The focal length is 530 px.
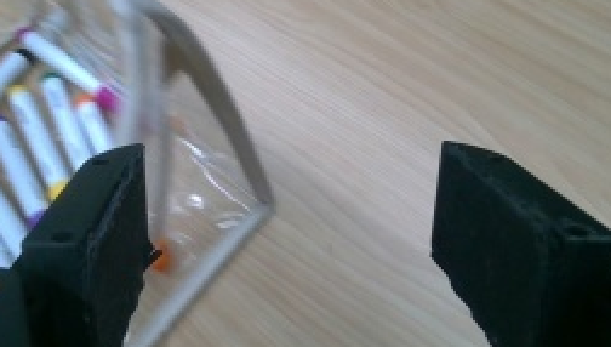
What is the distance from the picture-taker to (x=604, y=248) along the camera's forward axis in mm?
73

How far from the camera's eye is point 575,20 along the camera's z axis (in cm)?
40.1

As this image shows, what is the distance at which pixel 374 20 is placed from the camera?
0.395 meters

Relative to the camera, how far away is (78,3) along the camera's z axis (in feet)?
1.284

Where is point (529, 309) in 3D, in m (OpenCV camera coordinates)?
(0.031, 0.019, 0.078)

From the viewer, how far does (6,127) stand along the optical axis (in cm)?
32.9

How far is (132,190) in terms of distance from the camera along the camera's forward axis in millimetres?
88

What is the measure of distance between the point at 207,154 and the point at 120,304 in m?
0.265

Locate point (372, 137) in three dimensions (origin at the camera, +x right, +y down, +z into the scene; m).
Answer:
(0.043, -0.024, 0.353)

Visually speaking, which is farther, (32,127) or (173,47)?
(32,127)

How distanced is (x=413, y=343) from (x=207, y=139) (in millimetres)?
174

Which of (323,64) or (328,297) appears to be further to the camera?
(323,64)

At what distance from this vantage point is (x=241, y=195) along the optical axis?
330 millimetres

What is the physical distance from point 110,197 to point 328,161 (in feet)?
0.882

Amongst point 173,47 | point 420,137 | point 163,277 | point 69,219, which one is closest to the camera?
point 69,219

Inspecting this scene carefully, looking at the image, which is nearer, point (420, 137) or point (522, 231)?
point (522, 231)

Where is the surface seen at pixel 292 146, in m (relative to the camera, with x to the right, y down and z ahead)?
(-0.009, -0.018, 0.346)

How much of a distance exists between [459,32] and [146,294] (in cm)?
28.2

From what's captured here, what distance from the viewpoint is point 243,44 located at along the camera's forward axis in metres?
0.381

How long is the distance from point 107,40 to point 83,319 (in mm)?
352

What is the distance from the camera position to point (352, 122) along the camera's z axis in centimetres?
35.7

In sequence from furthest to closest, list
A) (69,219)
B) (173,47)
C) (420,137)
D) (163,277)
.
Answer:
(420,137) > (163,277) > (173,47) > (69,219)

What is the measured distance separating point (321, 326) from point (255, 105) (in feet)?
0.492
